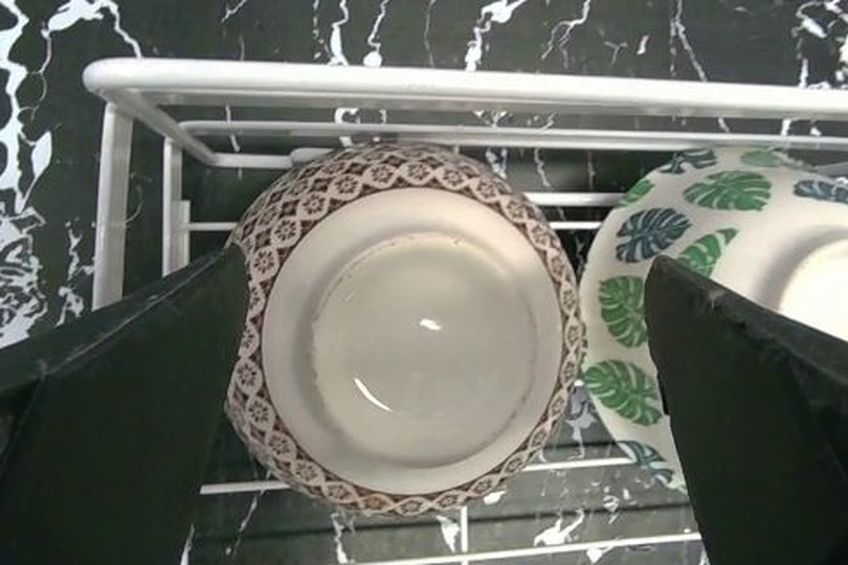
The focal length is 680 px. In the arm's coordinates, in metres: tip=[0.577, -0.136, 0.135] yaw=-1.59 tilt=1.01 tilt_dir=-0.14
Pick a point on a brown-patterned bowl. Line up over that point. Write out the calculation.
Brown-patterned bowl: at (402, 343)
Where the gripper would land: (437, 269)
Offset right in the picture ≈ -0.008 m
Offset up in the picture ≈ -0.017 m
Picture right, in the arm's axes = (cos(yaw), sin(yaw)) = (cos(-1.59), sin(-1.59)) = (-0.019, -1.000)
Picture up, in the arm's axes = (-sin(yaw), cos(yaw)) = (1.000, -0.019)
Move = offset right × picture right + offset up × picture up = -0.008 × (-0.019, -1.000) + (-0.017) × (1.000, -0.019) = (-0.017, 0.008) m
Target = tip + move = (0.577, -0.136) + (-0.017, 0.008) = (0.560, -0.128) m
Length of the move = √((-0.017)² + 0.008²) = 0.019 m
Lined up to begin with (within 0.02 m)? 0.019 < 0.02, so yes
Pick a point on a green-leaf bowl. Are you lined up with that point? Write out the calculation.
Green-leaf bowl: at (740, 267)
Where the gripper would land: (437, 269)
Offset right in the picture ≈ 0.087 m
Offset up in the picture ≈ 0.001 m
Picture right, in the arm's axes = (cos(yaw), sin(yaw)) = (cos(-1.59), sin(-1.59)) = (-0.019, -1.000)
Picture up, in the arm's axes = (-sin(yaw), cos(yaw)) = (1.000, -0.019)
Move = offset right × picture right + offset up × picture up = 0.087 × (-0.019, -1.000) + 0.001 × (1.000, -0.019) = (-0.001, -0.087) m
Target = tip + move = (0.577, -0.136) + (-0.001, -0.087) = (0.576, -0.223) m
Length of the move = √((-0.001)² + (-0.087)²) = 0.087 m
Lined up (within 0.02 m)? 0.087 ≥ 0.02, so no
